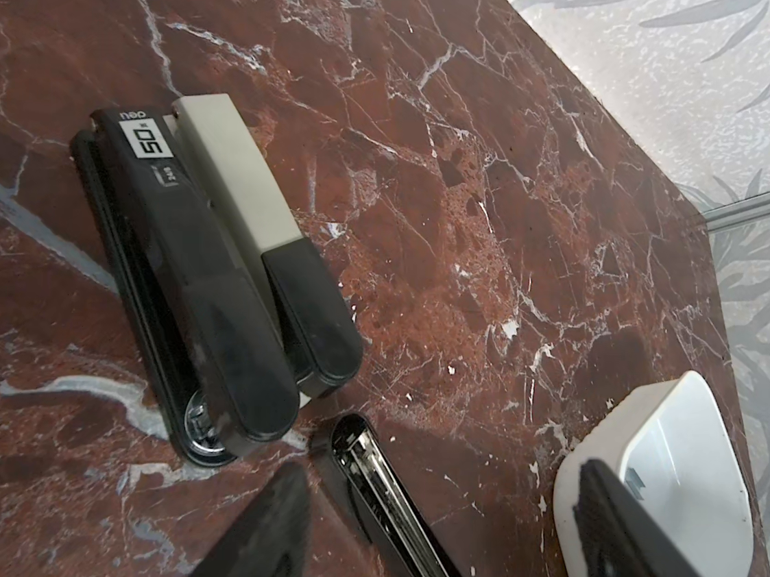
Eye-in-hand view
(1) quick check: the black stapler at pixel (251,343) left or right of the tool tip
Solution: For the black stapler at pixel (251,343), it's left.
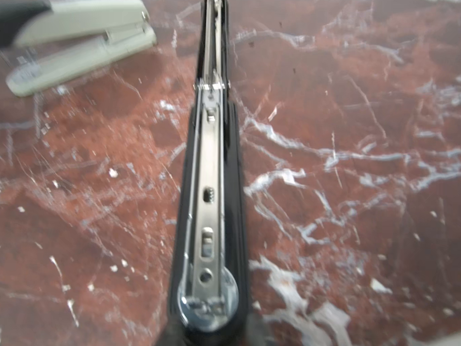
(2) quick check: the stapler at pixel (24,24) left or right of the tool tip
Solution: For the stapler at pixel (24,24), it's left.
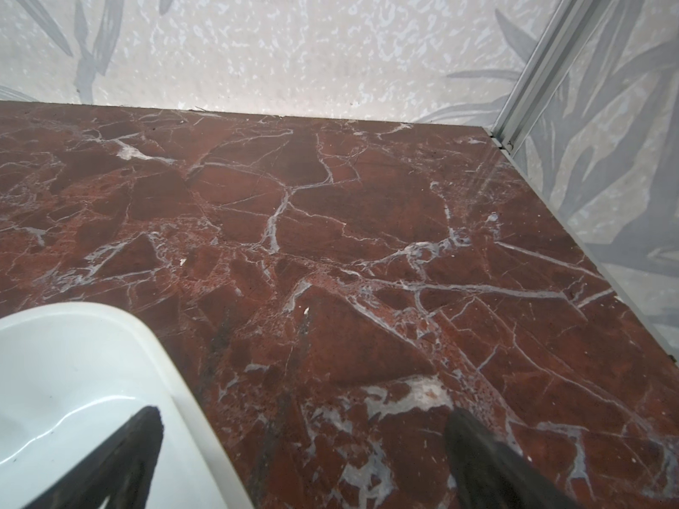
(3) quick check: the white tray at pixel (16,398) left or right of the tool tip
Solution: For the white tray at pixel (16,398), it's left.
